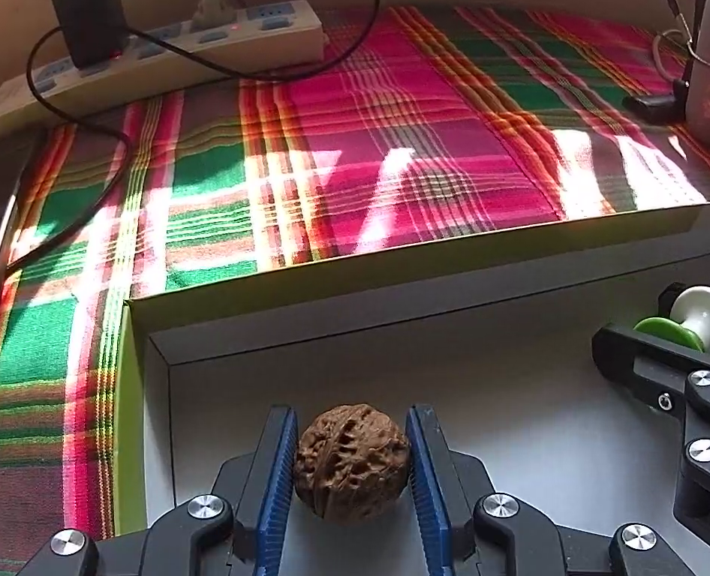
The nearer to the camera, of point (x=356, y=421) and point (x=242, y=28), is point (x=356, y=421).
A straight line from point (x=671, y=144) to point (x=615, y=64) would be 4.7 inches long.
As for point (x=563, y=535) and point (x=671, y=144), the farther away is point (x=671, y=144).
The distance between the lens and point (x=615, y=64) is 12.0 inches.
